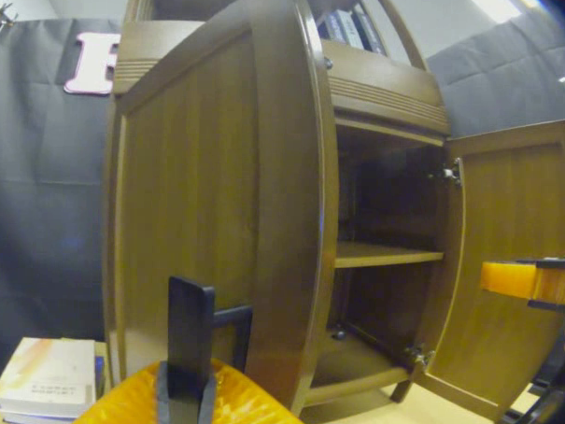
Question: nearer the camera? the spot at pixel <263, 104> or the spot at pixel <87, 114>
Answer: The spot at pixel <263, 104>

Question: Which has the lower depth value, the spot at pixel <352, 98> or the spot at pixel <66, 227>?
Answer: The spot at pixel <352, 98>

Question: What is the true 3D distance from the spot at pixel <267, 294> to the spot at pixel <352, 98>?
Answer: Approximately 40.5 centimeters

